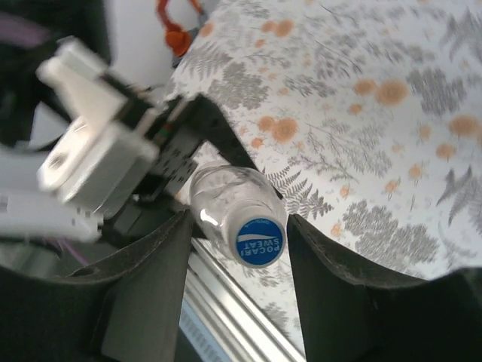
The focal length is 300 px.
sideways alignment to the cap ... 0.8 cm right.
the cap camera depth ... 14.6 cm.
